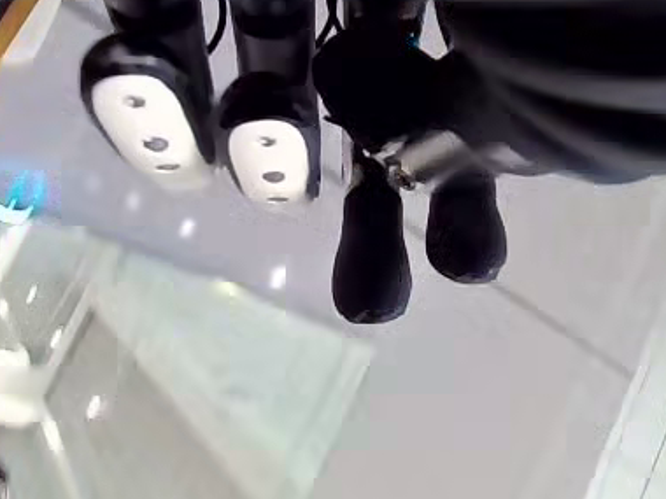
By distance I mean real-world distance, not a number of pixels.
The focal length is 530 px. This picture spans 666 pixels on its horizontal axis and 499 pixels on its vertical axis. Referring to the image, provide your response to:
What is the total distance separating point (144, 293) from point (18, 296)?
12.6 cm

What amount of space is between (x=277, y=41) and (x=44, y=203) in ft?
1.714

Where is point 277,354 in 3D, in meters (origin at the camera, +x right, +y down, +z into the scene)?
(-0.079, 0.149, 0.767)

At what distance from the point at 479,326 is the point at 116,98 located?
0.978 meters

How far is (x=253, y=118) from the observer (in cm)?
9.5

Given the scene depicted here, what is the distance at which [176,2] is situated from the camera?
0.286ft

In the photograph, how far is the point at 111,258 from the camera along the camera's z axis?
600 mm

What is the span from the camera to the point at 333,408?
0.853m

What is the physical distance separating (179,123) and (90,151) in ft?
1.690

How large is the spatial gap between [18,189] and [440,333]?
678mm

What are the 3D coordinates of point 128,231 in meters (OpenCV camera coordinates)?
(-0.226, -0.020, 0.598)

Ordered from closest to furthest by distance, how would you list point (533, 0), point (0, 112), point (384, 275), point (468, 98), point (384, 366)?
point (533, 0)
point (468, 98)
point (384, 275)
point (0, 112)
point (384, 366)

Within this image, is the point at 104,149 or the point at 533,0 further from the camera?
the point at 104,149

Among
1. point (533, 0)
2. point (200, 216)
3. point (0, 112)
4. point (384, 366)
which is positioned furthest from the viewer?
point (384, 366)

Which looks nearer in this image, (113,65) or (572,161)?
(572,161)

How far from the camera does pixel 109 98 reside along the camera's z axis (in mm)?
90

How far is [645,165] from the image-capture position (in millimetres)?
61

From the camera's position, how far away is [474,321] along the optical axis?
98.5cm

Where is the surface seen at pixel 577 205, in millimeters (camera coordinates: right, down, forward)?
(503, -90, 1069)

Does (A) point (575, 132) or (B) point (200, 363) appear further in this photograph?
(B) point (200, 363)

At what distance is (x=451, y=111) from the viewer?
8.2 cm

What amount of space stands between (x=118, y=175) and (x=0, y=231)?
0.119m

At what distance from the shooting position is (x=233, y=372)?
2.408 ft
